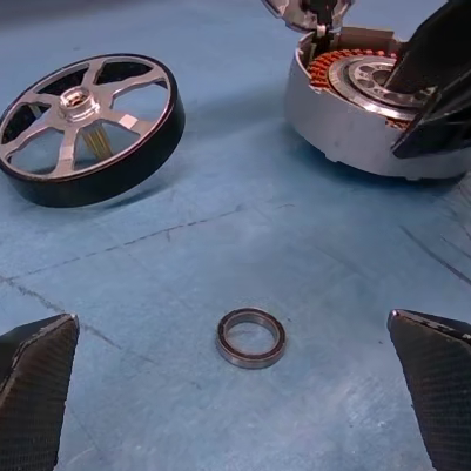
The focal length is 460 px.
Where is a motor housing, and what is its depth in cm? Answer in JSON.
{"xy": [368, 110], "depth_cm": 17.2}
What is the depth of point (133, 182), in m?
0.186
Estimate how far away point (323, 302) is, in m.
0.149
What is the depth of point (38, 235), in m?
0.179
